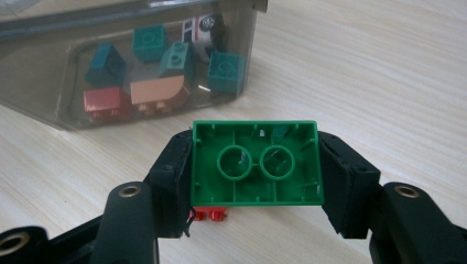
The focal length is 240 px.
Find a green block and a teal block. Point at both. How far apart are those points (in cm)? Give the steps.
Green block: pixel (177, 62), depth ≈ 16.1 cm
Teal block: pixel (226, 74), depth ≈ 19.1 cm
Difference across the image ≈ 3.2 cm
Depth difference = 19.1 − 16.1 = 3.0 cm
Straight-line distance = √(difference across the image² + depth difference²) = √(3.2² + 3.0²) = 4.4 cm
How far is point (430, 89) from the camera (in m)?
0.236
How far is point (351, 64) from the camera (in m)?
0.254
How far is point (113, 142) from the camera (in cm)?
22.9
